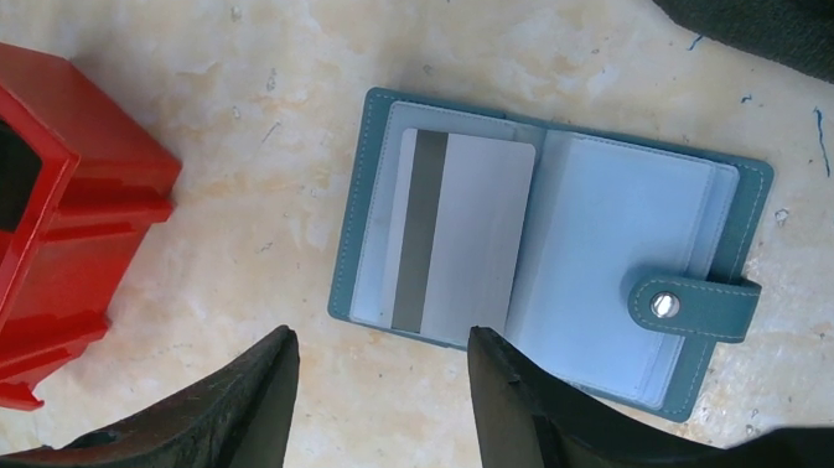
[request] If the frame stays fixed, which way must the picture move to put the card holder seen at (703, 193) in the centre, right or left?
(a) right (b) left
[reply] (b)
[request] Would you be wrong to say the cloth seen at (824, 16) is in neither the centre nor the right of the picture?
(a) yes (b) no
[reply] (a)
[request] If a hand at the photo's centre retreats from the cloth seen at (824, 16), does it go right or left?
(a) left (b) right
[reply] (a)
